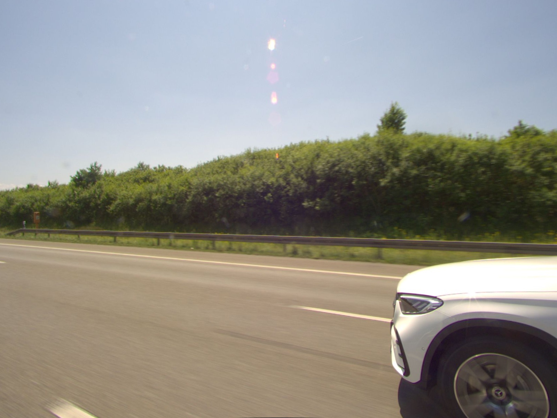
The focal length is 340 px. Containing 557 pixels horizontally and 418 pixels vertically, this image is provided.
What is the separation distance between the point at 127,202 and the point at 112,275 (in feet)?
91.4

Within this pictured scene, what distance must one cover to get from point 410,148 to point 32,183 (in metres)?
55.8

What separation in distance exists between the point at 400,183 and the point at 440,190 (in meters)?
4.98

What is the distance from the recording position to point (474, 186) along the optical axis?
65.6 ft

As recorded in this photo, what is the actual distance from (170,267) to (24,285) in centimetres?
375

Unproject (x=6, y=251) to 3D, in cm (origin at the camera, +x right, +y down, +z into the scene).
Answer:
(-1218, 182, 1518)

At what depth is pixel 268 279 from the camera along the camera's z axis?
8441 mm

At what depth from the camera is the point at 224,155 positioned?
39997 mm

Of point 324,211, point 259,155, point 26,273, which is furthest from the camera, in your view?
point 259,155

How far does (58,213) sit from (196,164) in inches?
741

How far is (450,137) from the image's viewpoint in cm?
2092

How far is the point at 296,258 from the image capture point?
1283 cm

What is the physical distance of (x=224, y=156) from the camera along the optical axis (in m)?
35.2

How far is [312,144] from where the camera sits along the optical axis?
1232 inches

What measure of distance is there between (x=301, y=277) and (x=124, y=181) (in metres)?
37.1

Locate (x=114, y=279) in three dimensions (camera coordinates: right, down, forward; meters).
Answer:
(-4.08, 1.67, 8.43)

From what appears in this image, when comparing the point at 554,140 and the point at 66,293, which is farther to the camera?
the point at 554,140

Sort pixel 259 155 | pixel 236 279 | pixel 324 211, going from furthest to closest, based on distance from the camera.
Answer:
1. pixel 259 155
2. pixel 324 211
3. pixel 236 279

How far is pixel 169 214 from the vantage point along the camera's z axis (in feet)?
110

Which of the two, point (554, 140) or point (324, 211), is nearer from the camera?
point (554, 140)

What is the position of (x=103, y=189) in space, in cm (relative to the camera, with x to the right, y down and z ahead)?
(-1936, -209, 3785)

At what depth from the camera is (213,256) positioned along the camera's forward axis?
13781 mm

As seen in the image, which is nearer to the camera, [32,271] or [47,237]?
[32,271]
